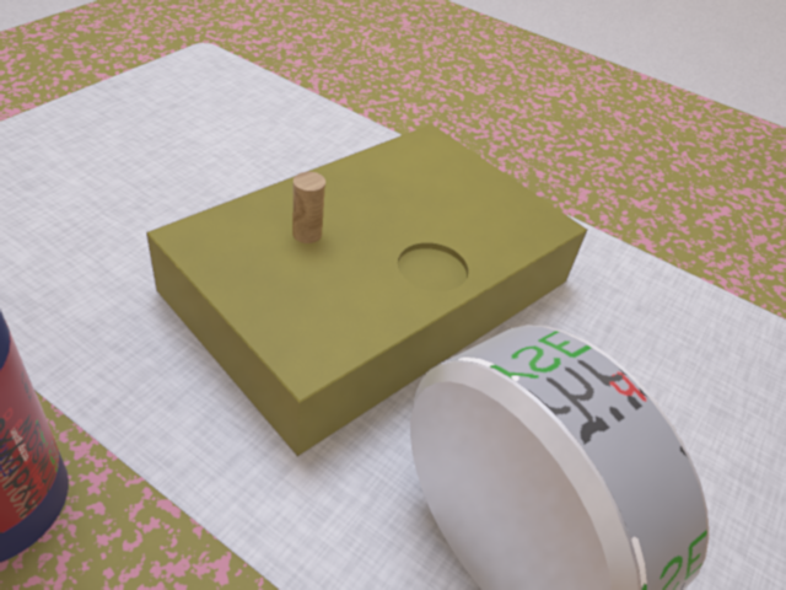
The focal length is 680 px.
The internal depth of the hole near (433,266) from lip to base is 0.3 cm.
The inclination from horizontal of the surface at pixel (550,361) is 17 deg.
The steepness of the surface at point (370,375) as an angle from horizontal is 90 deg.
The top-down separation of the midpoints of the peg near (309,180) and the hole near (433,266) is 5.2 cm.
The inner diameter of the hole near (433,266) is 2.8 cm.
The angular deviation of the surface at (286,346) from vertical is 90 deg.
